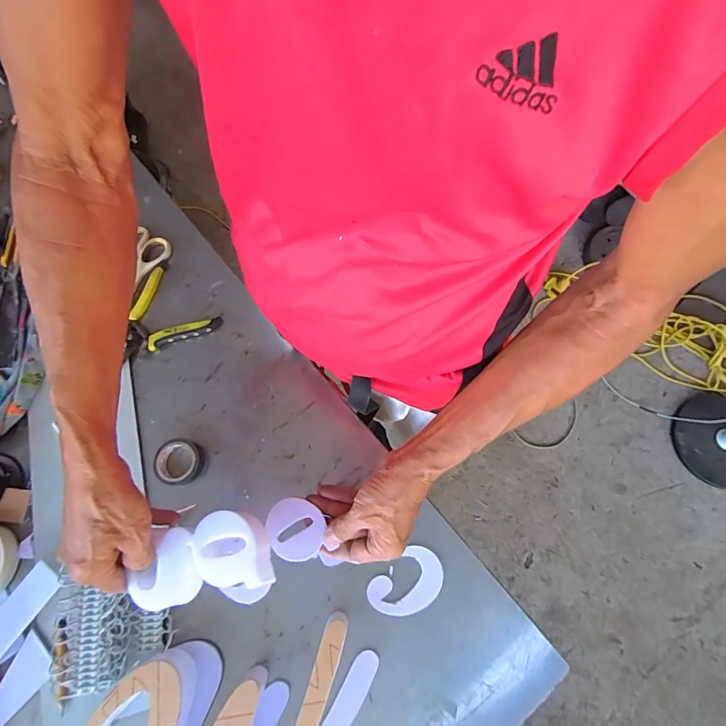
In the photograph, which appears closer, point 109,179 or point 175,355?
point 109,179

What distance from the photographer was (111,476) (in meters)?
0.338

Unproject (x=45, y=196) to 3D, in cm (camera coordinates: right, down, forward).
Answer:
(-22.9, -12.0, 30.4)

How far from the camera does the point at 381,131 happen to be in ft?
0.668

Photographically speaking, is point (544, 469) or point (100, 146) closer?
point (100, 146)

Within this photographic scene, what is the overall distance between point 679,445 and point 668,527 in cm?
28.9

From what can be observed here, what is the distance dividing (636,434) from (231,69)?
4.690 feet

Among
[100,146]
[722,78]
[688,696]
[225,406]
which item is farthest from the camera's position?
[688,696]

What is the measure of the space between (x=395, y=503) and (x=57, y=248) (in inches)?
13.47

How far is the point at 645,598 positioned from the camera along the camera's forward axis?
1136 millimetres

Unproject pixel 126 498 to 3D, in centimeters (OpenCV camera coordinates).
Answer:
(-19.2, 11.0, 34.2)

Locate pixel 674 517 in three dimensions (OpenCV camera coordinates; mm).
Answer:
(897, 445, 1213)

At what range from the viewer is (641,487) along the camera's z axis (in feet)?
4.061

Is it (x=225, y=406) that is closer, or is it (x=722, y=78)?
(x=722, y=78)

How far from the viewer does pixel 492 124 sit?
17.9 cm

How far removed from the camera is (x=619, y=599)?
1.144 metres

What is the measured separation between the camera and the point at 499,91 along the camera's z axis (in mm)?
167

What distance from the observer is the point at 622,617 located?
1.137 metres

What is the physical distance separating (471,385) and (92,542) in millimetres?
348

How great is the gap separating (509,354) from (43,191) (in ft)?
1.291

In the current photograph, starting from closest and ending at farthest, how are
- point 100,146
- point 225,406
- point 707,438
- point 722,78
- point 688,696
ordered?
1. point 722,78
2. point 100,146
3. point 225,406
4. point 688,696
5. point 707,438

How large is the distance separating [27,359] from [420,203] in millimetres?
575

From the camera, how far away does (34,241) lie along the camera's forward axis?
30.8 centimetres
